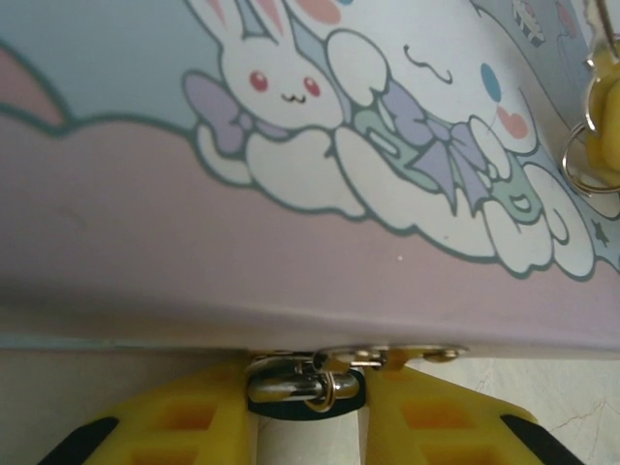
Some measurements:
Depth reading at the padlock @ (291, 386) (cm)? 7.4
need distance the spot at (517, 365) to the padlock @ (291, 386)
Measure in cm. 14.2
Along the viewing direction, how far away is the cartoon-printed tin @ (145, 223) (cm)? 4.0
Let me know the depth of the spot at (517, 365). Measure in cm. 17.1
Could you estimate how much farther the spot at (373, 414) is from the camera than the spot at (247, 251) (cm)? 2.5
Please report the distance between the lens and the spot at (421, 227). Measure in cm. 6.0
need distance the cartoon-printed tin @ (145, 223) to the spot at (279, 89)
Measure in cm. 2.8
